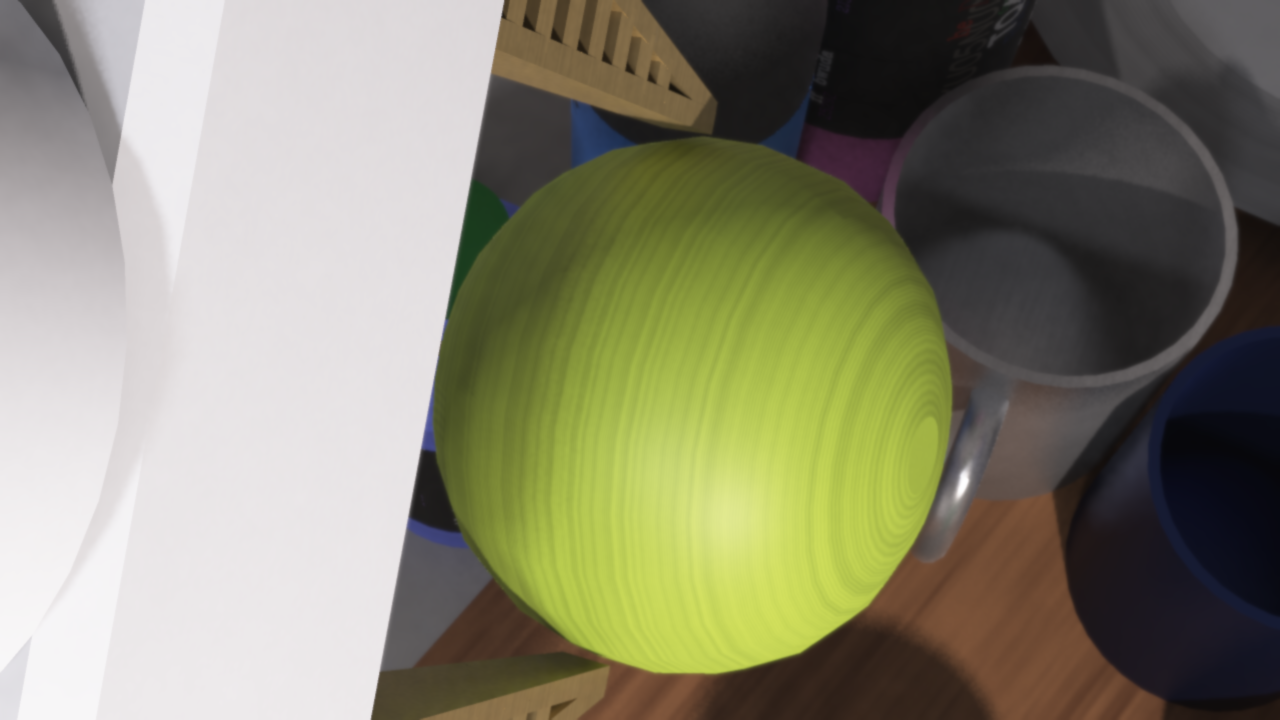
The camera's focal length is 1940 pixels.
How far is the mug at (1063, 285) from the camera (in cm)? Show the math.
True size ~ 11.7 cm
Endpoints: (1041, 66), (1082, 475)
Apparent size = sqrt((1082 - 1041)**2 + (475 - 66)**2) = 411 px
Distance = focal length * true size / apparent size = 1940 * 11.7 / 411 = 55.2 cm
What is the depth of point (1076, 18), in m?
0.593
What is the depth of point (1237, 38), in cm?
61.0
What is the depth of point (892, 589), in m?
0.544
